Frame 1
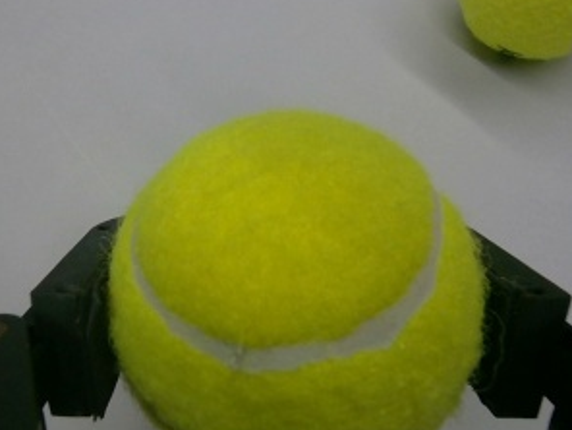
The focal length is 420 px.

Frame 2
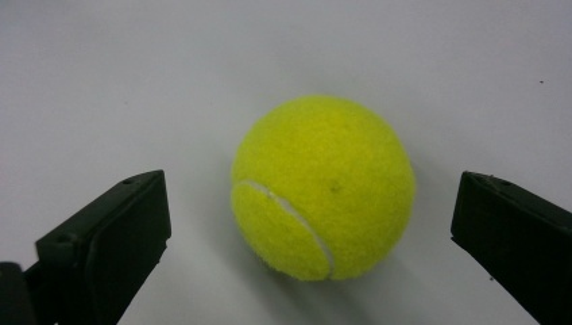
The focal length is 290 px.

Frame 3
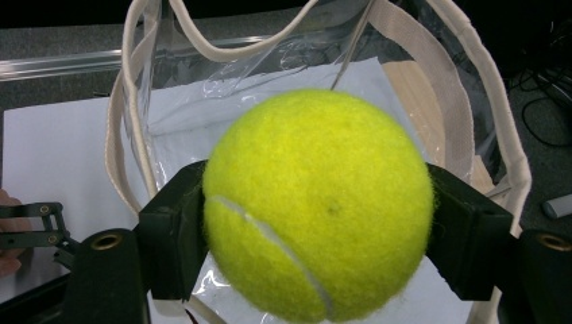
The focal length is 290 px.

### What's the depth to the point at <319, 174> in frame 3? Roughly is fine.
Around 7 centimeters

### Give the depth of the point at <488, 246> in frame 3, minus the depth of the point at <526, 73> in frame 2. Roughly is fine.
-10 centimeters

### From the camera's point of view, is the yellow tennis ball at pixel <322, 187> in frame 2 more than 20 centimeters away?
Nope

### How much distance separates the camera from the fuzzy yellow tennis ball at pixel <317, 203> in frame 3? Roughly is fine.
Around 7 centimeters

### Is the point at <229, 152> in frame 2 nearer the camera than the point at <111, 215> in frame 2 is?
Nope

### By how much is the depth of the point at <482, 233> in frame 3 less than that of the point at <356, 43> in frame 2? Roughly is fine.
11 centimeters

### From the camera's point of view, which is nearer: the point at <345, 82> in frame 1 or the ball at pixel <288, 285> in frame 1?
The ball at pixel <288, 285> in frame 1

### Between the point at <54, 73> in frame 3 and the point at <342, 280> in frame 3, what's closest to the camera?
The point at <342, 280> in frame 3

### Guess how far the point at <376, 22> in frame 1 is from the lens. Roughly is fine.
Around 19 centimeters

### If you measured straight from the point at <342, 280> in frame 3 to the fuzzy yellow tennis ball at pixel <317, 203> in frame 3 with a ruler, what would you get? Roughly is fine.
Around 2 centimeters

